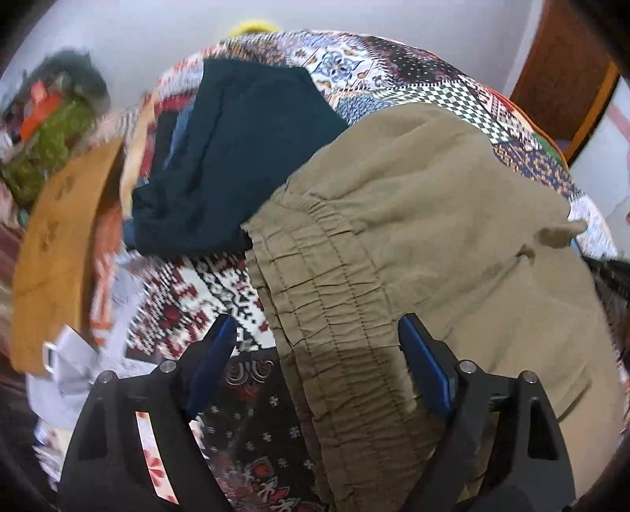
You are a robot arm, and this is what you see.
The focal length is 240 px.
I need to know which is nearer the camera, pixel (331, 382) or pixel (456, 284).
pixel (331, 382)

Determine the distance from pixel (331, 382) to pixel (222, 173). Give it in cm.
21.1

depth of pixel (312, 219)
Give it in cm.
15.7

